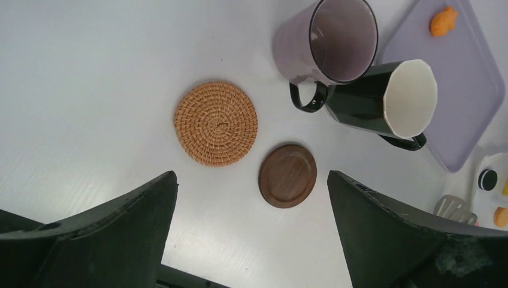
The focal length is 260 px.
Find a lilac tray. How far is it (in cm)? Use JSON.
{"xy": [456, 53], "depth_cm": 45.1}
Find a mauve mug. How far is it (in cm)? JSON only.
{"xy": [325, 40], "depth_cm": 33.1}
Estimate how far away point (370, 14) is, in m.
0.265
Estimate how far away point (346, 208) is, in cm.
12.0
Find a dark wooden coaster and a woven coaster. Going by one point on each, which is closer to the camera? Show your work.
Dark wooden coaster: pixel (288, 170), depth ≈ 35.0 cm
Woven coaster: pixel (215, 118), depth ≈ 30.0 cm
Compare the depths: 30.0 < 35.0
Closer: woven coaster
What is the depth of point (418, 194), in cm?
47.7
